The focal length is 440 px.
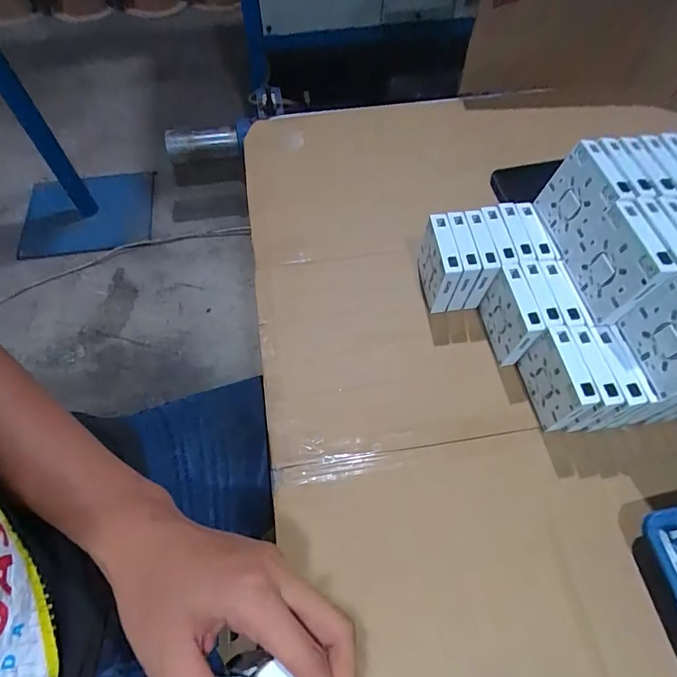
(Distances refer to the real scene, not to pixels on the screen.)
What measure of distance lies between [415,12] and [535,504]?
1.411 meters

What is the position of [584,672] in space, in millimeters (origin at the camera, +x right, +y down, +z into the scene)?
(218, 296, 390)

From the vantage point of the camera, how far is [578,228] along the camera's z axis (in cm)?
47.6

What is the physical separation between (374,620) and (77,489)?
0.970ft

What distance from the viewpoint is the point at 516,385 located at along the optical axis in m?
0.519

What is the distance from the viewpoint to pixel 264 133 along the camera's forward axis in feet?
2.228

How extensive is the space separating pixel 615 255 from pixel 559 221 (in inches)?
3.70

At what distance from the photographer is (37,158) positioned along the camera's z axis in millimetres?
1395

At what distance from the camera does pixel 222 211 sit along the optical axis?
5.354ft

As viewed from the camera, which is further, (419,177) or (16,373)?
(419,177)

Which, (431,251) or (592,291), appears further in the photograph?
(431,251)

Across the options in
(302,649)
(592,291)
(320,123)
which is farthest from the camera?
(320,123)

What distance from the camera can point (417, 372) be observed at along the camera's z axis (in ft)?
1.740

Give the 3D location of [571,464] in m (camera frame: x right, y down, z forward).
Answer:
(0.248, 0.134, 0.469)

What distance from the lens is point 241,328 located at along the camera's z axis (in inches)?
53.28

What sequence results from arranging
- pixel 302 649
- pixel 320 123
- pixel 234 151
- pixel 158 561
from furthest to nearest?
pixel 234 151
pixel 320 123
pixel 158 561
pixel 302 649

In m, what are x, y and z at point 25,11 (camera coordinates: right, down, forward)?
(-1.105, -1.153, 1.553)

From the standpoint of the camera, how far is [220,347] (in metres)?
1.357

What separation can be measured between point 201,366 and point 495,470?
105.8cm

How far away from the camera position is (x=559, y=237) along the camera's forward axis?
19.80 inches

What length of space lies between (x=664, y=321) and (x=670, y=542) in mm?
209

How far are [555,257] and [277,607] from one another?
17.88 inches

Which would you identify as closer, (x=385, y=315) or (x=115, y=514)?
(x=115, y=514)
